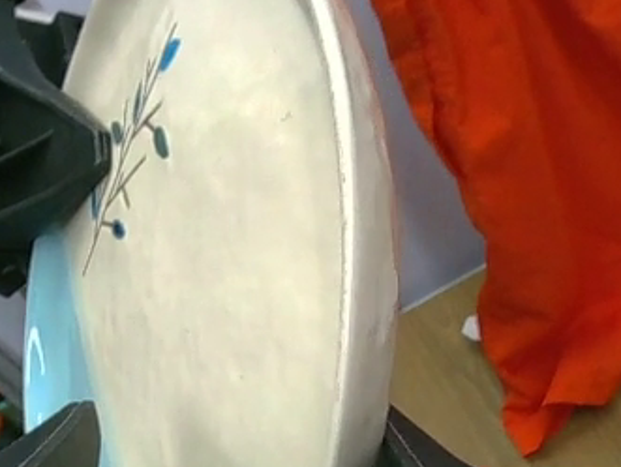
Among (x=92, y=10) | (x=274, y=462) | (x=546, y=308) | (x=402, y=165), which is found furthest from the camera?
(x=402, y=165)

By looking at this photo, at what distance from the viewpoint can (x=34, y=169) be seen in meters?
0.259

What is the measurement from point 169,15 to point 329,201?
0.095 meters

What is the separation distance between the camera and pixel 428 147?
29.28 inches

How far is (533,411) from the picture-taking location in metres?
0.588

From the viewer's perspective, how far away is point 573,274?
57.2 cm

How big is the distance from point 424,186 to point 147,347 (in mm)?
600

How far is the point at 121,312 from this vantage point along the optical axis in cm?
20.9

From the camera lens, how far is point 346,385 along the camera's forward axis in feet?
0.357

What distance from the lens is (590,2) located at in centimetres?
50.1

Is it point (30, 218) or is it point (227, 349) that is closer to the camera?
point (227, 349)

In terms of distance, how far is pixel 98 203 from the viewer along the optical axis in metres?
0.233

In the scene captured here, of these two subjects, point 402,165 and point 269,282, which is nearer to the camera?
point 269,282

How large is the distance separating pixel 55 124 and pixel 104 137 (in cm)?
3.1

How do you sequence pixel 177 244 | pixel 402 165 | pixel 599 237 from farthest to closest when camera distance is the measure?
pixel 402 165, pixel 599 237, pixel 177 244

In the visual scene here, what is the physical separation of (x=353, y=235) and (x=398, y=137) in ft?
2.080

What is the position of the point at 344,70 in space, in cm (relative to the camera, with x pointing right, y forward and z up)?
(0.5, 11.8, 2.5)

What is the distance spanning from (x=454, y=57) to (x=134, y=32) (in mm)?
290

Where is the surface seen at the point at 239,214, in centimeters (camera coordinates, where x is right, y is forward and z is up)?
(-1.5, 15.9, 0.4)

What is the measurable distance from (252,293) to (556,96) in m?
0.435

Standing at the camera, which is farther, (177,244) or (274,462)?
(177,244)

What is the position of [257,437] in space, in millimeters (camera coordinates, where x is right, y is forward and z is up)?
(-10, 143, -41)

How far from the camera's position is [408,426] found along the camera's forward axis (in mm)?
123
